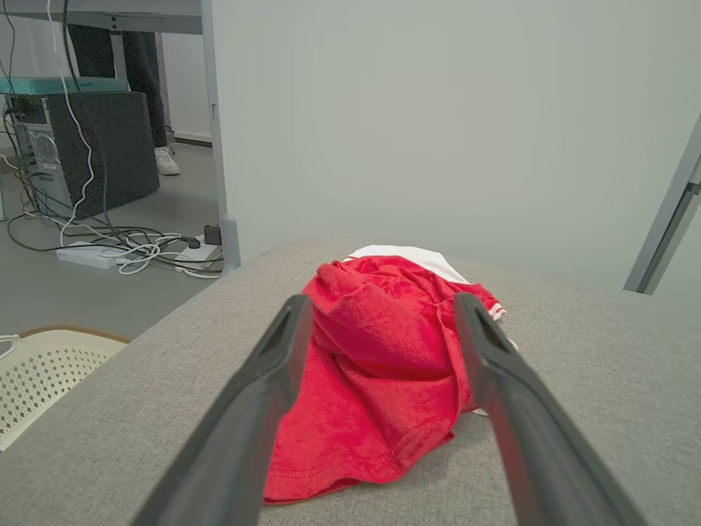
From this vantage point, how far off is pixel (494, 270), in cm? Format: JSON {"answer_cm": 47.1}
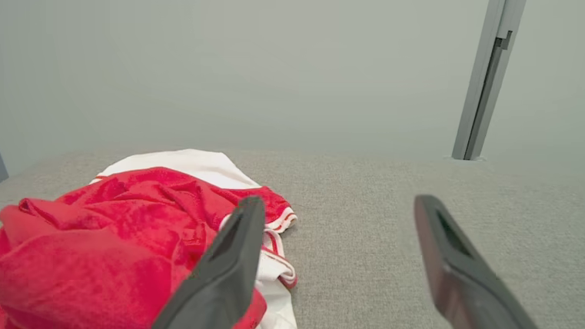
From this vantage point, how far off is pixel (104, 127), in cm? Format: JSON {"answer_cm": 78.8}
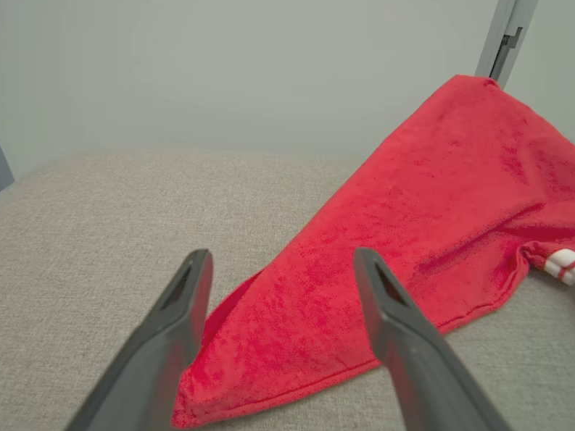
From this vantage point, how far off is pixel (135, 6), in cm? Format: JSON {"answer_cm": 58.3}
